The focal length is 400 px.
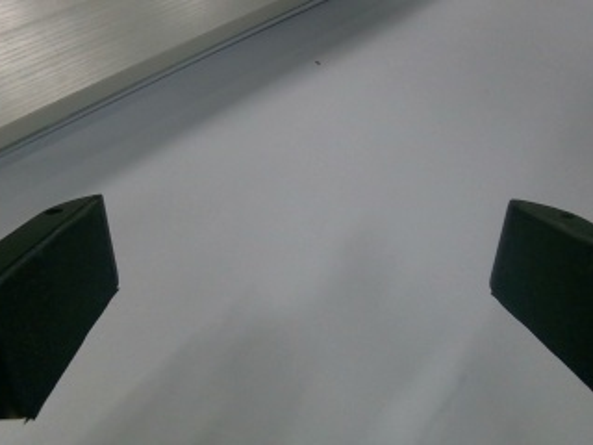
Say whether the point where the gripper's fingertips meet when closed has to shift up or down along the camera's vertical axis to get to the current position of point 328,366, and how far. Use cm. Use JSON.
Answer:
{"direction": "down", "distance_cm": 4.6}

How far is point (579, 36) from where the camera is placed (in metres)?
0.278

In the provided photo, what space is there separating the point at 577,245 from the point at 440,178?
116 millimetres

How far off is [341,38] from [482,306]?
0.589 feet

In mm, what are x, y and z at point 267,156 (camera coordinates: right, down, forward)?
(-14, -30, 186)

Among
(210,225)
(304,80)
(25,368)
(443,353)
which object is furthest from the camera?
(304,80)

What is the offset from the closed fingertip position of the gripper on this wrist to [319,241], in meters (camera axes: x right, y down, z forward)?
(0.005, 0.006, 0.050)

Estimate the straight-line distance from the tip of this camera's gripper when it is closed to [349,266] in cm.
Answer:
5.0

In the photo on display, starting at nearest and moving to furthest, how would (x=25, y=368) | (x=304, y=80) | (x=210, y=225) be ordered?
(x=25, y=368) → (x=210, y=225) → (x=304, y=80)

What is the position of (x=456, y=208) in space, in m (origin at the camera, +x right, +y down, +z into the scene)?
(0.070, -0.006, 0.180)

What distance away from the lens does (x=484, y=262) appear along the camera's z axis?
0.540 ft

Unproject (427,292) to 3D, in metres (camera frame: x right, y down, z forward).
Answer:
(0.049, 0.026, 0.154)

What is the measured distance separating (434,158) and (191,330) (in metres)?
0.136

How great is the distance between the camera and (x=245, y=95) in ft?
0.689

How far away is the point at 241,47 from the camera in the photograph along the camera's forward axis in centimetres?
23.4

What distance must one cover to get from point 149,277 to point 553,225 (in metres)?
0.125

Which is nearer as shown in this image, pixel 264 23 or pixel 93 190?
pixel 93 190

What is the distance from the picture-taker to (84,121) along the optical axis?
0.188 m

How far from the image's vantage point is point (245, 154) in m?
0.186

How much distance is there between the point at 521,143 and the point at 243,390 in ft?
0.592

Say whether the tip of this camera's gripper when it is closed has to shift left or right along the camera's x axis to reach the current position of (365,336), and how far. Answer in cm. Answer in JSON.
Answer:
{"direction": "right", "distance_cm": 2.0}

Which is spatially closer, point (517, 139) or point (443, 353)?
point (443, 353)

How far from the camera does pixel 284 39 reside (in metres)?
0.243

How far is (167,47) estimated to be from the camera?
202mm

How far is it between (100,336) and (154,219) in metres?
0.050

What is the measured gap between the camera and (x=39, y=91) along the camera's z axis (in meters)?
0.175

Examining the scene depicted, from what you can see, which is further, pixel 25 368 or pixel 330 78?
pixel 330 78
